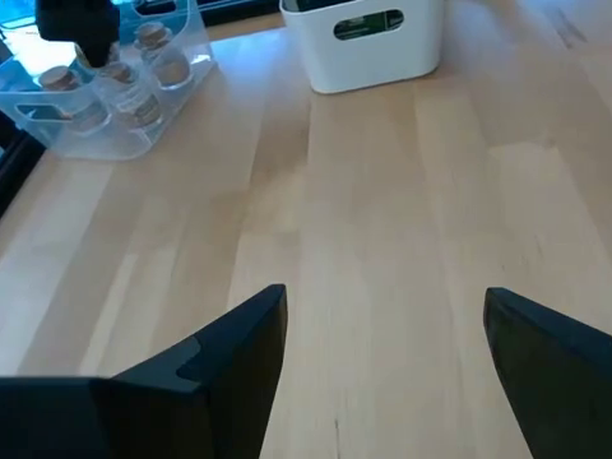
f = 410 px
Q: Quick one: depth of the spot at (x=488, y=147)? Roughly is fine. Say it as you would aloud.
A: Thirty centimetres
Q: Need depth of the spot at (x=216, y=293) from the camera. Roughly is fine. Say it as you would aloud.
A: Twenty-eight centimetres
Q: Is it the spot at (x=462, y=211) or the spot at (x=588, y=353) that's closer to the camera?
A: The spot at (x=588, y=353)
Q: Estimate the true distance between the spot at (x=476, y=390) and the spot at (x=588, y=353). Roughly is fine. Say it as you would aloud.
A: Fifteen centimetres
